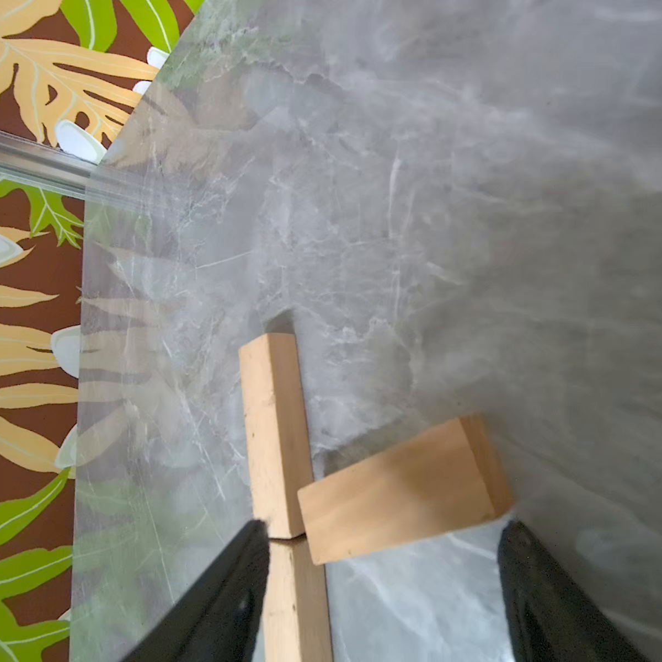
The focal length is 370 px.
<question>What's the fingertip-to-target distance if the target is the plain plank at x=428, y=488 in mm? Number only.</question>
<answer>18</answer>
